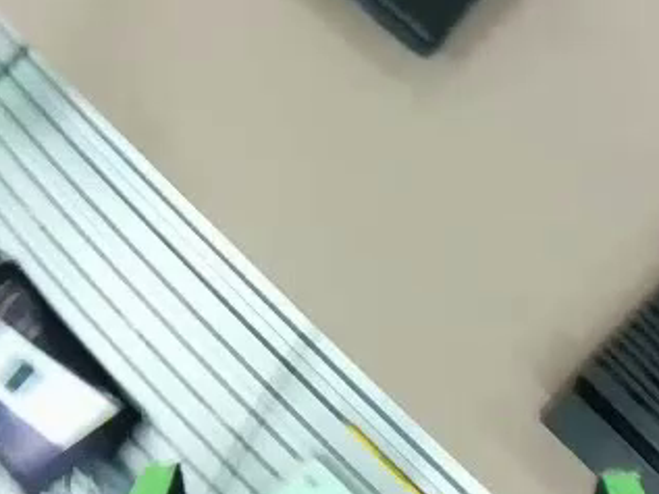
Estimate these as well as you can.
**Question:** What's the camera's distance to the dark box at pixel <28, 368>? [cm]
**Answer:** 69.7 cm or so.

**Question:** Need depth of the point at <80, 256> from the camera. [cm]
**Answer:** Roughly 73.5 cm.

**Question:** Tell me how much more distant the point at <28, 474> is than the point at <533, 295>. [cm]
**Answer:** 16.2 cm behind.

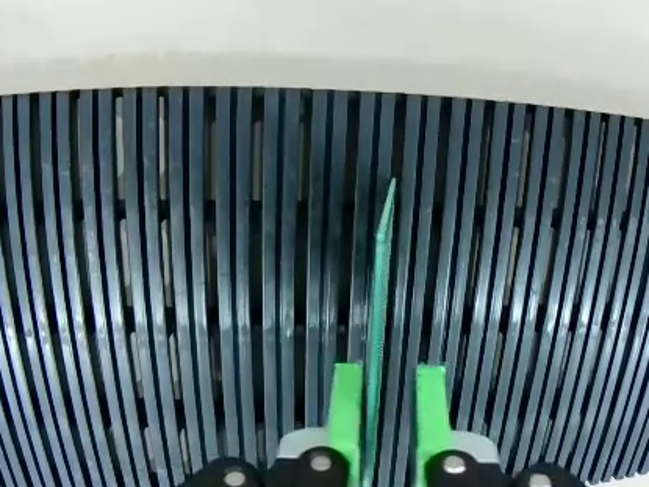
**Question:** What's the camera's distance to the BCB at pixel <380, 279>? [cm]
**Answer:** 19.8 cm or so.

**Question:** Need depth of the point at <57, 163> from the camera. [cm]
**Answer:** Roughly 18.5 cm.

